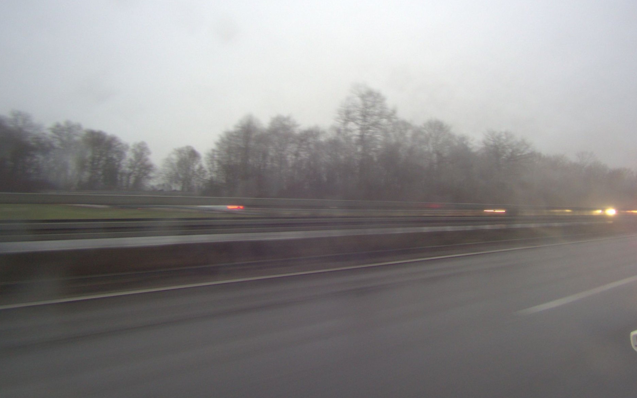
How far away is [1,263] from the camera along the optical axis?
5.46 m

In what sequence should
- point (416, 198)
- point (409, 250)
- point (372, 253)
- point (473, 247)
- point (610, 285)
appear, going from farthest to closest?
point (416, 198)
point (473, 247)
point (409, 250)
point (372, 253)
point (610, 285)

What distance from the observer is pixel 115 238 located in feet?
22.0

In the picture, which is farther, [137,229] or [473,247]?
[473,247]

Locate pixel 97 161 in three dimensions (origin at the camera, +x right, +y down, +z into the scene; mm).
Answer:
(-4331, -702, 6605)

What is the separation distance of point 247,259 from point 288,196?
2.20m

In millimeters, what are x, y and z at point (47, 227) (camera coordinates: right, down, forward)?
(-4934, 494, 6148)

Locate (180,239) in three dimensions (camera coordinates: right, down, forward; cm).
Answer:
(-308, 88, 752)

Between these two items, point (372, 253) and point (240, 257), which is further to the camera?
point (372, 253)

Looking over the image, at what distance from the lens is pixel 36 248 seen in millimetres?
6752

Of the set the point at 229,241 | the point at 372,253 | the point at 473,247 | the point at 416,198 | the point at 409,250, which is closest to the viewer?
the point at 229,241

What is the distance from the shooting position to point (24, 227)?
597cm

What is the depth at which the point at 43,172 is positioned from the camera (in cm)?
626

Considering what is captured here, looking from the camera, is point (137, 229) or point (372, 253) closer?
point (137, 229)

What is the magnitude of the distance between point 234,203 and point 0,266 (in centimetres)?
425

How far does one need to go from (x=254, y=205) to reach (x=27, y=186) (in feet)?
14.1

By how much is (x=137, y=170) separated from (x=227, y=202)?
80.8 inches

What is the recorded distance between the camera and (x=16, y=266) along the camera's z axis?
5700 mm

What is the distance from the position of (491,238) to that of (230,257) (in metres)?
9.81

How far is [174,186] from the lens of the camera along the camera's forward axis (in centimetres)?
745

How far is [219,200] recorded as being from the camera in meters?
8.00

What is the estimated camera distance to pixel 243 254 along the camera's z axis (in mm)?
7574

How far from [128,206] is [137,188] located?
1.36 feet
